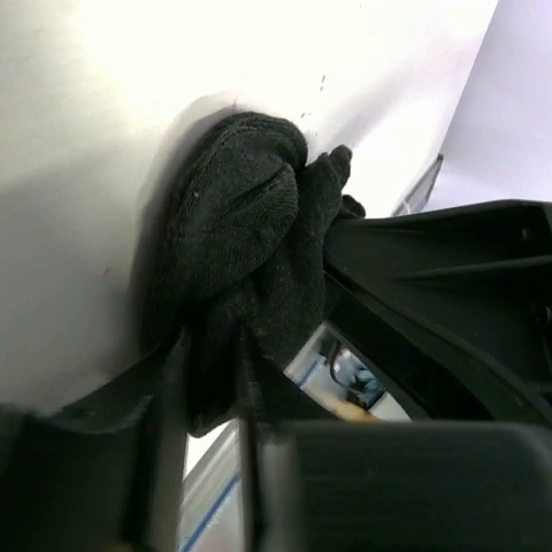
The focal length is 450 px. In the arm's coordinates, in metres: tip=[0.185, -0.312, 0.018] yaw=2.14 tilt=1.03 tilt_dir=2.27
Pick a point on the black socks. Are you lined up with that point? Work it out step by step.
Black socks: at (239, 224)
Where the gripper would land if lowered vertically: (183, 316)
Error right in the image ≈ 0.012 m
Error up in the image ≈ 0.037 m
Image right, in the arm's axes = (cos(yaw), sin(yaw)) = (cos(2.14), sin(2.14)) = (-0.539, 0.842)
Image up, in the arm's axes = (-sin(yaw), cos(yaw)) = (-0.842, -0.539)
Move = error right * image right + error up * image up = 0.012 * (-0.539, 0.842) + 0.037 * (-0.842, -0.539) = (-0.038, -0.010) m
Goal = tip + move = (0.185, -0.312) + (-0.038, -0.010) = (0.147, -0.322) m
Length of the move = sqrt((-0.038)^2 + (-0.010)^2) = 0.039 m
Lined up (within 0.02 m)? 0.039 >= 0.02, so no
